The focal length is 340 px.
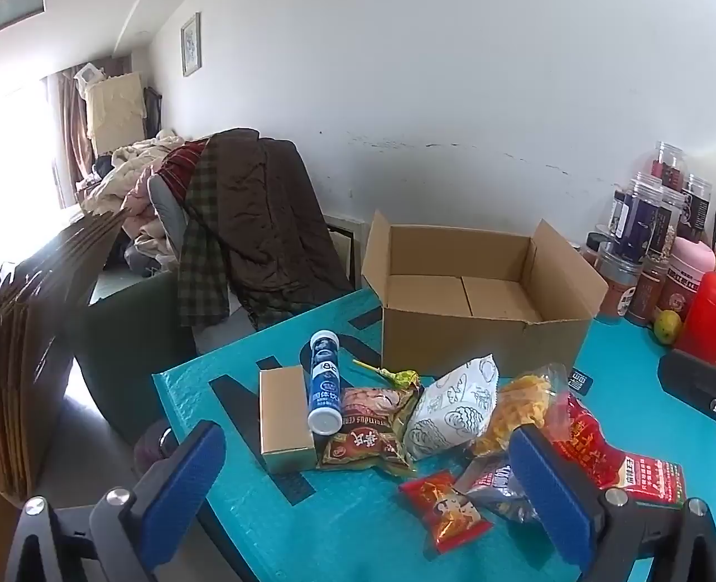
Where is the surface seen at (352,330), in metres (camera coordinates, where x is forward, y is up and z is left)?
(0.440, -0.051, 0.007)

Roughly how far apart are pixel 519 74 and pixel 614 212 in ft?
1.134

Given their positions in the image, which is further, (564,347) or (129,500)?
(564,347)

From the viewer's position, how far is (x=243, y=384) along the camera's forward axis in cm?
34.5

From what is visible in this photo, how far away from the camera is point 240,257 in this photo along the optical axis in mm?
834

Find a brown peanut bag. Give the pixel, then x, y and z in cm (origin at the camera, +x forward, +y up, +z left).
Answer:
(371, 432), at (26.0, -11.3, -1.1)

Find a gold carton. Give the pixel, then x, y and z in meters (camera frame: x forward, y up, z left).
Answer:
[287, 421], at (0.270, -0.109, 0.060)

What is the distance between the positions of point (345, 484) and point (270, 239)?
2.425ft

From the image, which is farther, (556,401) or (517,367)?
(517,367)

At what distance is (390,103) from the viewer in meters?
0.828

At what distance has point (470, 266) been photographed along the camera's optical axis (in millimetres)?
540

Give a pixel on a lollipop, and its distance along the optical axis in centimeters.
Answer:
[399, 379], 33.6 centimeters

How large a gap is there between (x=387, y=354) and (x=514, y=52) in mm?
681

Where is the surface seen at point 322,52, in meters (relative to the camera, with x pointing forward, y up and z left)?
(0.902, 0.771, 0.114)

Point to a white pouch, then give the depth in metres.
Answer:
(455, 407), 0.245 metres

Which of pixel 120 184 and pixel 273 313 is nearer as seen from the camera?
pixel 273 313

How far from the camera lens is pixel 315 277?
1.010 meters

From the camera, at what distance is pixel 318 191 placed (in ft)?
3.870

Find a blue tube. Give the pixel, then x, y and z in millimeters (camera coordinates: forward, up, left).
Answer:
(325, 387), at (286, -83, 29)

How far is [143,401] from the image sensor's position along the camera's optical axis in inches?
36.57

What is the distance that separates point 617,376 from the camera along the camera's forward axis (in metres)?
0.341

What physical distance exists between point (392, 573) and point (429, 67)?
0.927 metres
